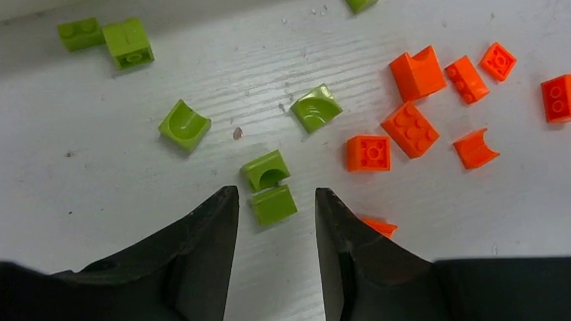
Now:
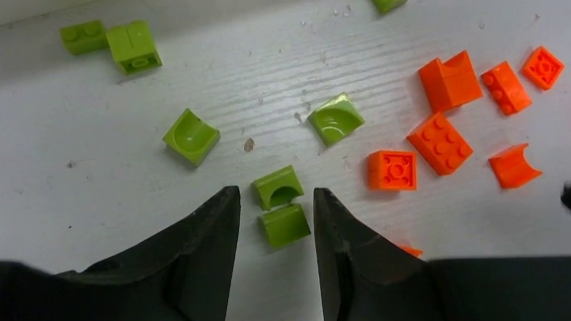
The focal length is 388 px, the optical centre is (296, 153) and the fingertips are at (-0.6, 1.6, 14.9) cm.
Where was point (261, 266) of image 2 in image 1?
[251, 245]
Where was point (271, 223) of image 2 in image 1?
[260, 203]
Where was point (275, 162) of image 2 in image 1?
[262, 148]
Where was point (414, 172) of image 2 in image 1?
[388, 155]
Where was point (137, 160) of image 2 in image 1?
[134, 148]
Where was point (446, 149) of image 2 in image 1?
[415, 134]
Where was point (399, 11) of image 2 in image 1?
[371, 10]
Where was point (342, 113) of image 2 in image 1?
[322, 102]
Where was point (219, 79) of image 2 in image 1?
[208, 73]
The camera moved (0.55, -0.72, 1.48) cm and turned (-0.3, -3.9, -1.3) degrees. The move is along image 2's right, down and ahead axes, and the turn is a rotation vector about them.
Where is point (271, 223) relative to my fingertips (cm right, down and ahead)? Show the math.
Same point in image 1: (260, 203)
Lens distortion: small
Corrected for the turn = (260, 203) rotated by (0.3, 3.9, 1.3) degrees = (285, 200)
Parallax in y = 200 − 223 = -23 px
Pixels from centre = 200 − 153 = 47 px
Depth = (focal length × move down − pixels from centre × move ahead) / parallax = (388 × (-0.72) − 47 × 1.48) / (-23) = (-279.36 − 69.56) / (-23) = -348.92 / (-23) = 15.2 cm
Right of the camera = (x − centre x) × depth / focal length = (271 − 296) × 15.2 / 388 = -1.0 cm
Down from the camera = (y − centre y) × depth / focal length = (223 − 153) × 15.2 / 388 = 2.7 cm
From the fingertips = (right, down, depth) − fingertips = (-1.0, 2.7, 15.2) − (-0.6, 1.6, 14.9) = (-0.4, 1.1, 0.3) cm
Between the fingers? yes
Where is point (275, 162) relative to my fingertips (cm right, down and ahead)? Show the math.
Same point in image 1: (262, 148)
Lens distortion: small
Corrected for the turn = (262, 148) rotated by (0.3, 3.9, 1.3) degrees = (289, 146)
Parallax in y = 146 − 162 = -16 px
Pixels from centre = 146 − 153 = -7 px
Depth = (focal length × move down − pixels from centre × move ahead) / parallax = (388 × (-0.72) − (-7) × 1.48) / (-16) = (-279.36 − (-10.36)) / (-16) = -269 / (-16) = 16.8 cm
Right of the camera = (x − centre x) × depth / focal length = (275 − 296) × 16.8 / 388 = -0.9 cm
Down from the camera = (y − centre y) × depth / focal length = (162 − 153) × 16.8 / 388 = 0.4 cm
From the fingertips = (right, down, depth) − fingertips = (-0.9, 0.4, 16.8) − (-0.6, 1.6, 14.9) = (-0.3, -1.2, 1.9) cm
Between the fingers? no
